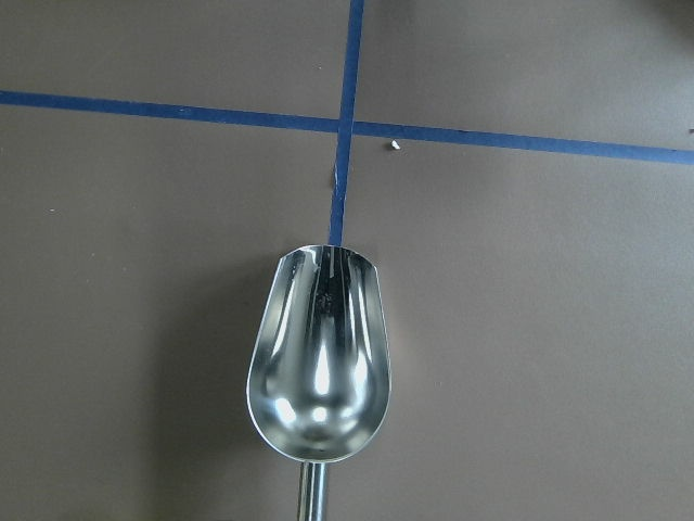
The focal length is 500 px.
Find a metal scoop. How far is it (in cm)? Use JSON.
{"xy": [319, 375], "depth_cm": 35.3}
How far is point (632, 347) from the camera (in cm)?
37.7
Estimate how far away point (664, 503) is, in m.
0.38
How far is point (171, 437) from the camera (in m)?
0.38
